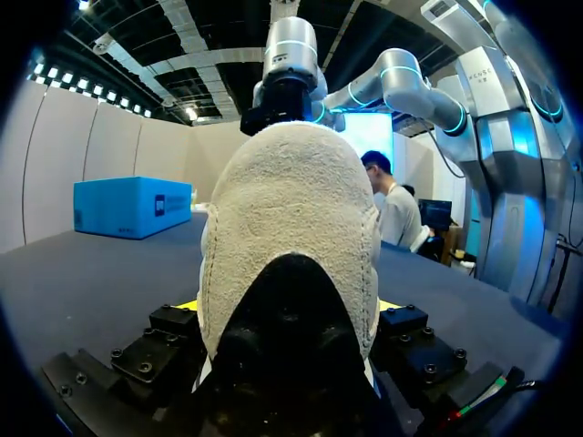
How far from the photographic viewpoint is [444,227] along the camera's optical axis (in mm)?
1790

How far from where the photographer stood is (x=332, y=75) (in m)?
3.210

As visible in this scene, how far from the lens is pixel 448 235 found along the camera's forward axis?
1884mm

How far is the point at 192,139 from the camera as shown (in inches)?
89.32

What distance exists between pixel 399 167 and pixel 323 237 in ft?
8.453

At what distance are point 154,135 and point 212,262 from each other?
9.044 feet

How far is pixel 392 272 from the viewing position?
27.1cm

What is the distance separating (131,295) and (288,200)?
7.78 inches

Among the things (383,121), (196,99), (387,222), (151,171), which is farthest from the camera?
(196,99)

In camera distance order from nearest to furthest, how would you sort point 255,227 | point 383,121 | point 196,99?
point 255,227 < point 383,121 < point 196,99

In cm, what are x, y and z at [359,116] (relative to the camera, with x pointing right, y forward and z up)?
(71.9, 168.5, 110.8)

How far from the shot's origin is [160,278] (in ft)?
0.632

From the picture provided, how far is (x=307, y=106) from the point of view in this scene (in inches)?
10.01

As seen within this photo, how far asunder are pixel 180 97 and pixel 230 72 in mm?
1656

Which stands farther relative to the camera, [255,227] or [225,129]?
[225,129]

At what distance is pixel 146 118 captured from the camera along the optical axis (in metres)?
1.688

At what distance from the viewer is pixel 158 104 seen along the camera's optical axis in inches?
148.60

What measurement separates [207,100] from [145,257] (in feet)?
19.244

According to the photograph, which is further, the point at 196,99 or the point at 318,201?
the point at 196,99

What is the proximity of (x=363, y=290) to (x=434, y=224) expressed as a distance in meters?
2.611

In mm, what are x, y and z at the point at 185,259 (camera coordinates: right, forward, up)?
(-164, 267, -58)

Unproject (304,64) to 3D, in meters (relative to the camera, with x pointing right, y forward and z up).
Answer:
(0.023, 0.224, 0.248)

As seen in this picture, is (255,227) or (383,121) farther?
(383,121)
